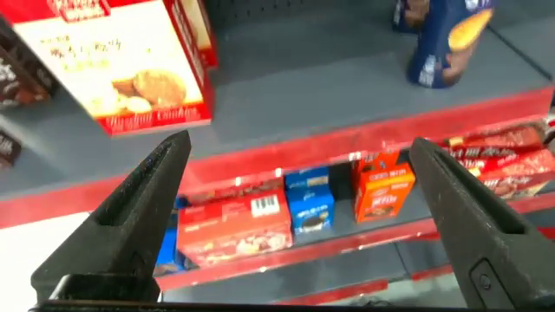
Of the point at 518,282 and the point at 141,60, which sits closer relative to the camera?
the point at 518,282

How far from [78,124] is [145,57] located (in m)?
0.20

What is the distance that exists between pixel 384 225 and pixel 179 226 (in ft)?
1.54

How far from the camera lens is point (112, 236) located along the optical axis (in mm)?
75

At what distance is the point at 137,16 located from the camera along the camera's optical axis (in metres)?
0.25

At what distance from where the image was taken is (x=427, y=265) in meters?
0.97

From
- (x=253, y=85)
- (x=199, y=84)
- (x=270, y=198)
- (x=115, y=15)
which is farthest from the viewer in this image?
(x=270, y=198)

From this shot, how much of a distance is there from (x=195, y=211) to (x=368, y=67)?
43.6cm

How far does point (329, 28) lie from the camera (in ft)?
1.54

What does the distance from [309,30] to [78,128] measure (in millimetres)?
386

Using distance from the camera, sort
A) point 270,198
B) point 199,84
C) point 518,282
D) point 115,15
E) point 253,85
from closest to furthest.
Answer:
1. point 518,282
2. point 115,15
3. point 199,84
4. point 253,85
5. point 270,198

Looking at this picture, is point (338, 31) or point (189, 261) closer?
point (338, 31)

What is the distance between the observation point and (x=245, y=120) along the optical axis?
37.0cm

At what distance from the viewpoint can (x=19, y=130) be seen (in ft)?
1.36

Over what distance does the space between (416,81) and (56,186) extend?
0.48 meters

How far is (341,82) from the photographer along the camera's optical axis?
0.39 meters

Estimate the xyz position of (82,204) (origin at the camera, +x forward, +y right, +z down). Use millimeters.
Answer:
(369, -255, 58)

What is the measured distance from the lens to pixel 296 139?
345mm

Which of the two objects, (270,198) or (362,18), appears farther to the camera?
(270,198)

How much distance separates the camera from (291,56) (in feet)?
1.44

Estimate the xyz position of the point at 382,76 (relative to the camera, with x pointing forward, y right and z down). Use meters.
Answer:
(0.393, 0.147, -0.116)

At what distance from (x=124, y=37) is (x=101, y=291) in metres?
0.27

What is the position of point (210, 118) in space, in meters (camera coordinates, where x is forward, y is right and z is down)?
(0.370, -0.087, -0.054)
